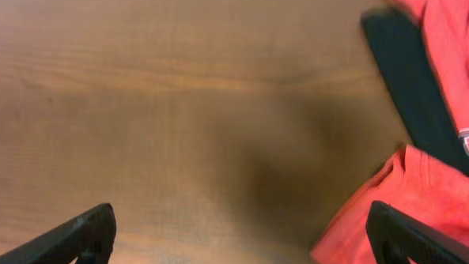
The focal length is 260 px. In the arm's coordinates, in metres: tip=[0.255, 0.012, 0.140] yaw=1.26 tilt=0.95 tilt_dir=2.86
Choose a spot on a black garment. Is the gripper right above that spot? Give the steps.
Black garment: pixel (393, 35)
Where the gripper would land: (245, 253)
Offset right in the picture ~ 0.197 m
Offset up in the picture ~ 0.257 m
Picture right, in the arm's axes = (cos(yaw), sin(yaw)) = (cos(1.26), sin(1.26)) = (0.306, 0.952)
Picture up, in the arm's axes = (-sin(yaw), cos(yaw)) = (-0.952, 0.306)
Move = offset right * picture right + offset up * picture up = 0.197 * (0.306, 0.952) + 0.257 * (-0.952, 0.306) = (-0.184, 0.266) m
New position = tip + move = (0.255, 0.012) + (-0.184, 0.266) = (0.071, 0.278) m
Distance to move = sqrt((-0.184)**2 + 0.266**2) = 0.323 m
Lined up (within 0.02 m)? 0.323 >= 0.02, so no
